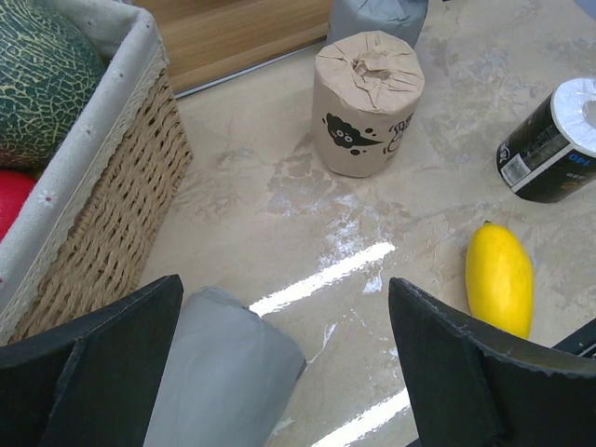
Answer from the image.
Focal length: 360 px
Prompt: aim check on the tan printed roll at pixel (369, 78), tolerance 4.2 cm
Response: no

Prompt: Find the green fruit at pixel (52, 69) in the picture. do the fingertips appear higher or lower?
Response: lower

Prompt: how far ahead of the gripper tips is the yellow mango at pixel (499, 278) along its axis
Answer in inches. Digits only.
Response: 4.2

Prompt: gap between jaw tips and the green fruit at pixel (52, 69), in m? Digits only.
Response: 0.209

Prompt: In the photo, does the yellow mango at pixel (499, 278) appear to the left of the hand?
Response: no

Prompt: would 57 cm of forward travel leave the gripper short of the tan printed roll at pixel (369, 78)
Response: no

